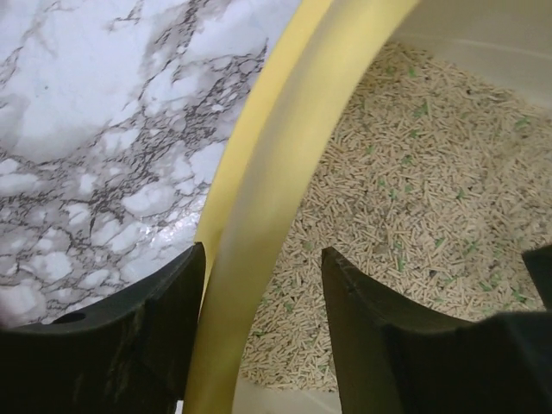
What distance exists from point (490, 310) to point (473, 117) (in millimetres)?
131

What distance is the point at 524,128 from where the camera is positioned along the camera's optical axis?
0.702 ft

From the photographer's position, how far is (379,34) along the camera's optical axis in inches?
3.73

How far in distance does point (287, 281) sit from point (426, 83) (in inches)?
6.15

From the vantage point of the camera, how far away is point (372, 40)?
95 millimetres

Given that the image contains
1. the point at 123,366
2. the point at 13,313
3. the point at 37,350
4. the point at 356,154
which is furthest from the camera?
the point at 13,313

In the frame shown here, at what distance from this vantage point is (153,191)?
24.6 cm

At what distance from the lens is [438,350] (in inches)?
1.80

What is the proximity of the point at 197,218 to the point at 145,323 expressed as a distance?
0.554 feet

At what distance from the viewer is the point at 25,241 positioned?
0.254m

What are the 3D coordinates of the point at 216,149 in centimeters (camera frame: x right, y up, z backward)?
(-4.4, 4.4, -24.1)

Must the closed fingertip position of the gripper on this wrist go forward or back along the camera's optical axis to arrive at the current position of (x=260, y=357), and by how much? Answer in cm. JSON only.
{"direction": "forward", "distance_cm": 6.8}

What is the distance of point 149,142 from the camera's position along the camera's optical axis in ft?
0.795

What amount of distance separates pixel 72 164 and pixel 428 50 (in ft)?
0.847

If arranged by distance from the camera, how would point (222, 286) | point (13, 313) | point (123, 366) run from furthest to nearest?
point (13, 313)
point (222, 286)
point (123, 366)

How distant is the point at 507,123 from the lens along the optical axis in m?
0.214

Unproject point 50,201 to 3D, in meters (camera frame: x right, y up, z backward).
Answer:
(-0.170, 0.007, -0.250)

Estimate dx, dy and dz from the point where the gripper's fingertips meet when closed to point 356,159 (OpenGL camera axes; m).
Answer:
(0.056, 0.052, -0.063)

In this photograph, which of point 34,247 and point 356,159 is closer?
point 356,159

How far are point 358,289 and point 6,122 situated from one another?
28.1 cm

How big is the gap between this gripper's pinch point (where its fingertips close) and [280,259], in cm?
7.0

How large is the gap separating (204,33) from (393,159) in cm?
15.5

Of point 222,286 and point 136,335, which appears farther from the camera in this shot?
point 222,286

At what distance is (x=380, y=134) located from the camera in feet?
0.698

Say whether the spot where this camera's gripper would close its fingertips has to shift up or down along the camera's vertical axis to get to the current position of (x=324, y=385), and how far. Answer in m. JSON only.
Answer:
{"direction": "down", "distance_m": 0.101}

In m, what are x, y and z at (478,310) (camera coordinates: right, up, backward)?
(0.139, -0.069, -0.232)
